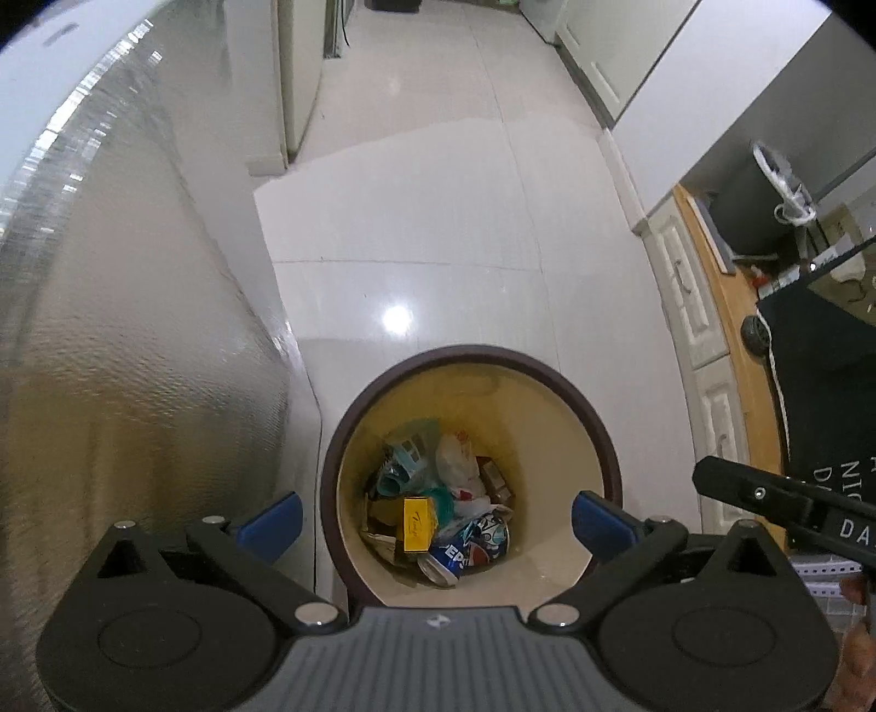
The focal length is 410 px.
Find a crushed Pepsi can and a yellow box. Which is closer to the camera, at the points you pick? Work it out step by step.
Crushed Pepsi can: at (471, 551), depth ~ 44.9 cm
Yellow box: at (418, 523), depth ~ 38.8 cm
Depths: 38.8 < 44.9
Closer: yellow box
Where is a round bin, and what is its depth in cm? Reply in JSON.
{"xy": [597, 433], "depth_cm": 33.5}
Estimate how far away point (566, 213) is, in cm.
108.5
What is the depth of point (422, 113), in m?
1.098
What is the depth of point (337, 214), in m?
0.933
